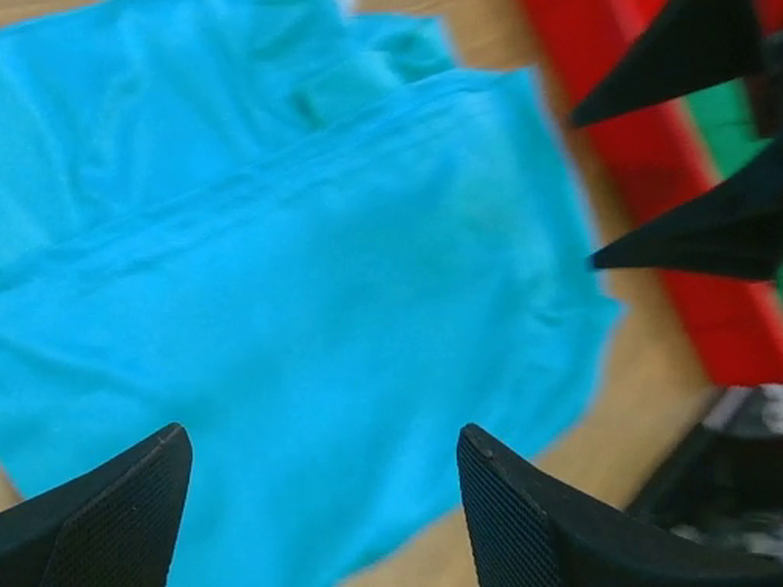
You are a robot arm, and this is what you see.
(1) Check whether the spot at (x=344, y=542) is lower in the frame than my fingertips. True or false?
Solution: True.
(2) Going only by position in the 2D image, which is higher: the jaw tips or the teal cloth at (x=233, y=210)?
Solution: The teal cloth at (x=233, y=210) is higher in the 2D image.
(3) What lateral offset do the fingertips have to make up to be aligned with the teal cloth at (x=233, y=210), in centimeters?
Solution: 5.5 cm to the left to line up with the teal cloth at (x=233, y=210).
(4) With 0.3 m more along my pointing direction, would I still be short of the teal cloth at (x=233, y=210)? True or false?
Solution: false
